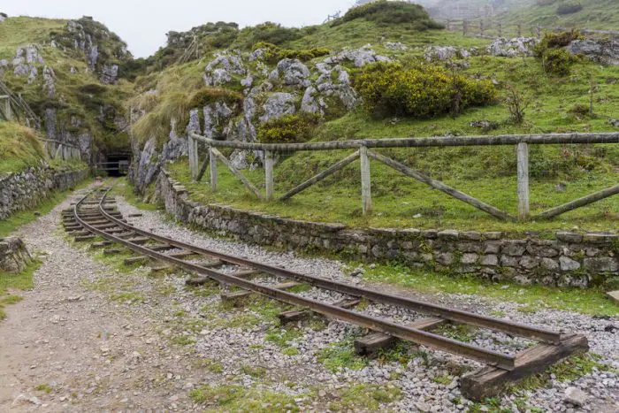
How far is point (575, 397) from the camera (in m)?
3.600
